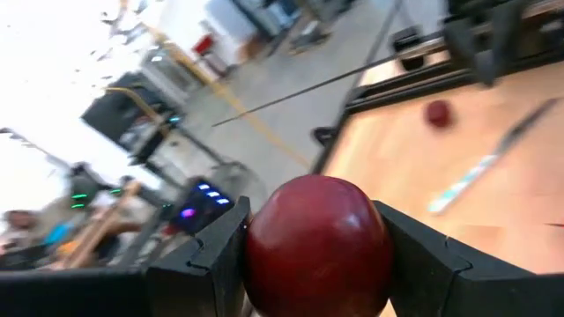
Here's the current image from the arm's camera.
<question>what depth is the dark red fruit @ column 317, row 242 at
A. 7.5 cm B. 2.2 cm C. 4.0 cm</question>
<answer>A. 7.5 cm</answer>
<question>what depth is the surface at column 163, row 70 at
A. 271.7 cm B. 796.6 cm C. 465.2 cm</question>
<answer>C. 465.2 cm</answer>
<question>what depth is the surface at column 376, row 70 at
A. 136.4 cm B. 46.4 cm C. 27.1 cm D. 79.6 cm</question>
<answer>D. 79.6 cm</answer>
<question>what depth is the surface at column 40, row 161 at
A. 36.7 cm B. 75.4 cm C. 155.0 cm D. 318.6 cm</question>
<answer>D. 318.6 cm</answer>
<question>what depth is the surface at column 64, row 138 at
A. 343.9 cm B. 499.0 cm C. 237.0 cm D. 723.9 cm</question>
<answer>A. 343.9 cm</answer>
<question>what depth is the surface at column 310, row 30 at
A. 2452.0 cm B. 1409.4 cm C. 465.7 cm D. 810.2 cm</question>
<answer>C. 465.7 cm</answer>
